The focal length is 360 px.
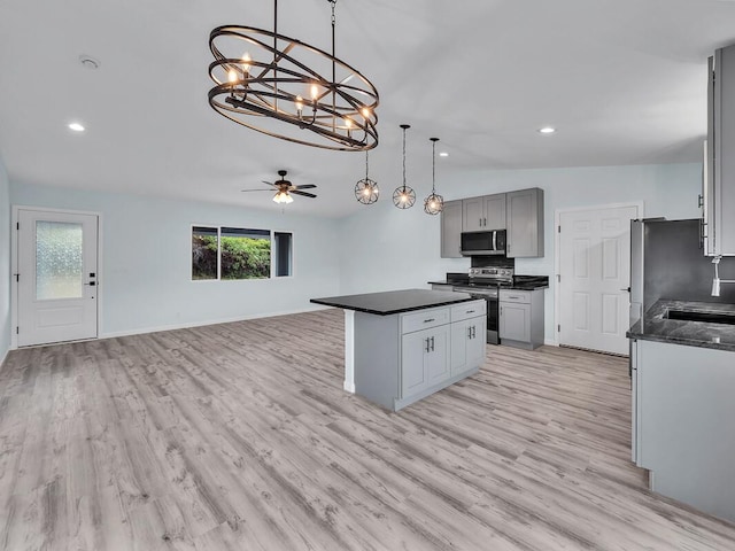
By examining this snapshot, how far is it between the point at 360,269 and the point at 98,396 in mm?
5849

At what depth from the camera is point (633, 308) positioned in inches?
147

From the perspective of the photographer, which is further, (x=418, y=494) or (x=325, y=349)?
(x=325, y=349)

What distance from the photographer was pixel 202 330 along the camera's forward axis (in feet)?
21.0

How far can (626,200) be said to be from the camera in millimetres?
4570

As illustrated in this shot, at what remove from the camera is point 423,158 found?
509cm

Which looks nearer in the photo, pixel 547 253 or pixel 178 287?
pixel 547 253

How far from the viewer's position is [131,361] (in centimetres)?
449

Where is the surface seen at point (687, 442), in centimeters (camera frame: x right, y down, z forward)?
(163, 85, 181)

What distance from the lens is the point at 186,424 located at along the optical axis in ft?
9.11

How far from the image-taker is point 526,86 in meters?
2.64

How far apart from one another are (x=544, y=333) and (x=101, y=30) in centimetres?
578

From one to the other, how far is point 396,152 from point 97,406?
4269 mm

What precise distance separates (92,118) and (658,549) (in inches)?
199

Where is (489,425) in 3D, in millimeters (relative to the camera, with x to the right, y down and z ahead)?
(948, 1161, 2756)

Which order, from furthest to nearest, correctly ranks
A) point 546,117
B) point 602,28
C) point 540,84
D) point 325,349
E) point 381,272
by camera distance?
point 381,272
point 325,349
point 546,117
point 540,84
point 602,28

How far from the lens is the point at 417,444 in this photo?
8.14ft

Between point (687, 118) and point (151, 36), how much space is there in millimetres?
4067

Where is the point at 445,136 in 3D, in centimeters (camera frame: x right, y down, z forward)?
(87, -157, 401)

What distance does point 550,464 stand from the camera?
7.33ft

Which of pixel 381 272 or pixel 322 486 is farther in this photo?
pixel 381 272

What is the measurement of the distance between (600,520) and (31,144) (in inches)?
231

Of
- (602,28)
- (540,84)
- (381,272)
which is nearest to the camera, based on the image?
(602,28)
